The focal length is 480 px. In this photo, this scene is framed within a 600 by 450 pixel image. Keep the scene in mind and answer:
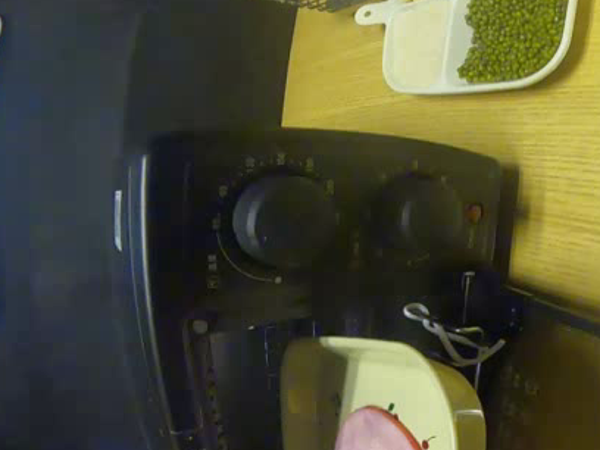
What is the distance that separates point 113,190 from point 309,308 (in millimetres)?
350

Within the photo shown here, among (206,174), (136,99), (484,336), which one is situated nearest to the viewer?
(206,174)

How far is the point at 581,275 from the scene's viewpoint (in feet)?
0.669

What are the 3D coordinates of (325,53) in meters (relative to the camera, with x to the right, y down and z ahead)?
(0.012, -0.186, 0.426)

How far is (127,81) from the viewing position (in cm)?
44.3

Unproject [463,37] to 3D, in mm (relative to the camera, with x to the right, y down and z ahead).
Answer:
(87, -133, 254)

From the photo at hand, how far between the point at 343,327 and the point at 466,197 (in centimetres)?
9.1

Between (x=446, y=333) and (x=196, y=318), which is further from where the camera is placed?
(x=446, y=333)

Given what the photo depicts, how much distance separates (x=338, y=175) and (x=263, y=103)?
35.4 cm

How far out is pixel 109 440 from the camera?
479 millimetres

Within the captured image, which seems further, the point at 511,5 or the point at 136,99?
the point at 136,99

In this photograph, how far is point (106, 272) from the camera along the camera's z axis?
46.8 cm

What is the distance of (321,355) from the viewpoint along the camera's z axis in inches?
7.93

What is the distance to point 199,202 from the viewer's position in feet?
0.514

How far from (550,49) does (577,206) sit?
3.78 inches

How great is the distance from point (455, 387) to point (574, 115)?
0.173 metres

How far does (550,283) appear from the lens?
0.727ft

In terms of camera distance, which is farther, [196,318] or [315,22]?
[315,22]

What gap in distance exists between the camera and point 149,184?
5.87 inches

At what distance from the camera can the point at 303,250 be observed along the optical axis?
6.48 inches

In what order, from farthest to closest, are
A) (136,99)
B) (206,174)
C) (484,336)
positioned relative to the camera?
1. (136,99)
2. (484,336)
3. (206,174)

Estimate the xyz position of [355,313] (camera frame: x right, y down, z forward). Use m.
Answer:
(0.023, 0.042, 0.192)

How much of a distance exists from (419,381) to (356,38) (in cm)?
33.5
